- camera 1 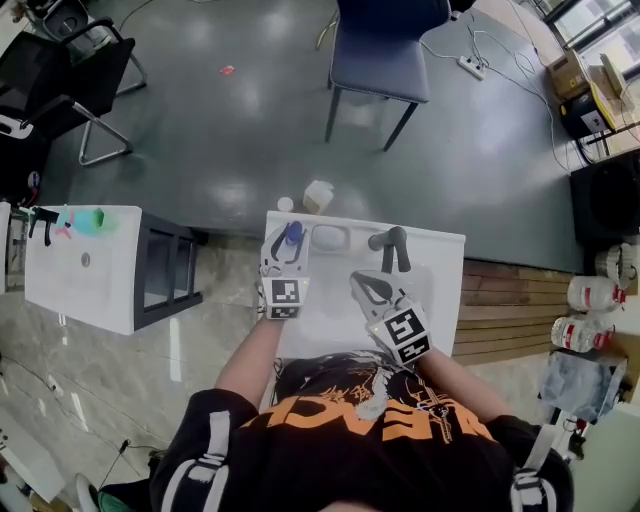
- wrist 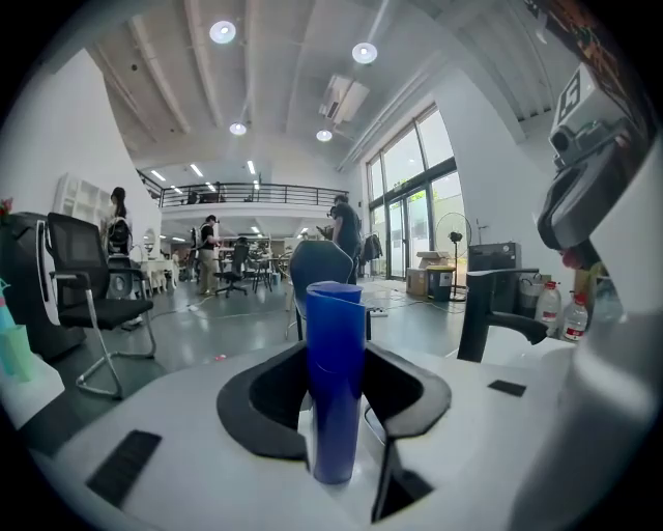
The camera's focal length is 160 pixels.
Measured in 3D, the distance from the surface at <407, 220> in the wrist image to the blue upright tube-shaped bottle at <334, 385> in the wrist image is 4.42 meters.
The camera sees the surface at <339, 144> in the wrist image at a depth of 5.31 meters.
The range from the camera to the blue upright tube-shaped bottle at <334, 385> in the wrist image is 0.07 meters.
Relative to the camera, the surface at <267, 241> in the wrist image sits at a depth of 5.37 meters.
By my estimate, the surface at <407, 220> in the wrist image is 3.82 meters from the camera.
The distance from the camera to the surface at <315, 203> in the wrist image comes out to 5.69 meters.
